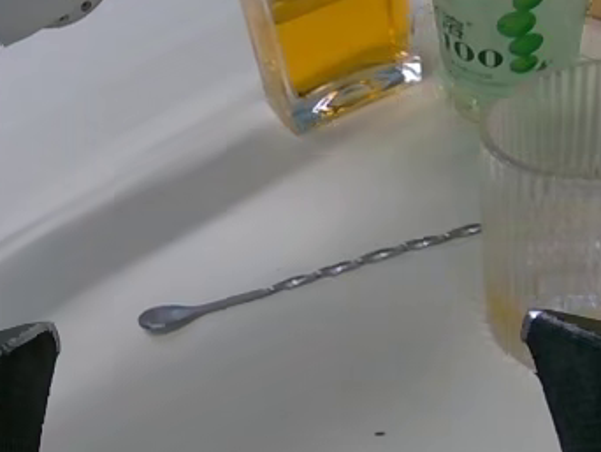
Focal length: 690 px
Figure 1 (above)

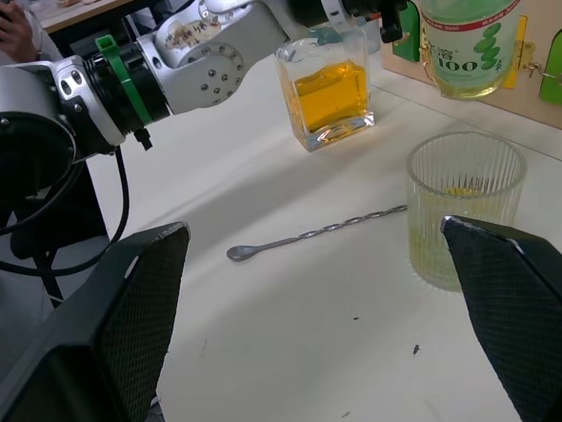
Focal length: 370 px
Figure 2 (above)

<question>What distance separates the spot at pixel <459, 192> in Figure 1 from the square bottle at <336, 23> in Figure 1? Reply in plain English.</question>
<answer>Going straight from the spot at pixel <459, 192> in Figure 1 to the square bottle at <336, 23> in Figure 1 covers 12.5 centimetres.</answer>
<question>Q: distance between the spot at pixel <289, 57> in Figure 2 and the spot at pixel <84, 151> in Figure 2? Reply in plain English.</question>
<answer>The distance separating the spot at pixel <289, 57> in Figure 2 and the spot at pixel <84, 151> in Figure 2 is roughly 22.8 centimetres.</answer>
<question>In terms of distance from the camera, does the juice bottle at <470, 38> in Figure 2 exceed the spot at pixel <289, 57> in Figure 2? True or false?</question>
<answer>false</answer>
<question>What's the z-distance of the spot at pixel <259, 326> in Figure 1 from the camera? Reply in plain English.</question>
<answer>The camera is separated from the spot at pixel <259, 326> in Figure 1 by 30.9 centimetres.</answer>
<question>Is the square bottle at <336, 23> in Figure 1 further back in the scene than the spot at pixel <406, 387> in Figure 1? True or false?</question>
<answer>true</answer>
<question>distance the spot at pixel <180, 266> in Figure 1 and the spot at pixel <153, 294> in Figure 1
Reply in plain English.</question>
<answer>The spot at pixel <153, 294> in Figure 1 lies at a distance from the spot at pixel <180, 266> in Figure 1 of about 2.2 centimetres.</answer>
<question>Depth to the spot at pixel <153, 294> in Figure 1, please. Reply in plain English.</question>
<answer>From where the picture was taken, the spot at pixel <153, 294> in Figure 1 is about 33.9 centimetres away.</answer>
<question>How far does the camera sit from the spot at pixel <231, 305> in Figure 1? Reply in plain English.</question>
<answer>From where the picture was taken, the spot at pixel <231, 305> in Figure 1 is about 32.2 centimetres away.</answer>
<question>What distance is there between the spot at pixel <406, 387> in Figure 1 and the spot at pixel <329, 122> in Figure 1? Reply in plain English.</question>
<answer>The spot at pixel <406, 387> in Figure 1 and the spot at pixel <329, 122> in Figure 1 sit about 20.4 centimetres from each other.</answer>
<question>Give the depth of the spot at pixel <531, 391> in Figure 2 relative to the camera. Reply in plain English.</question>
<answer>The distance between the lens and the spot at pixel <531, 391> in Figure 2 is 7.0 centimetres.</answer>
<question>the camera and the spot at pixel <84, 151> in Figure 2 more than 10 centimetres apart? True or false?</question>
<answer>true</answer>
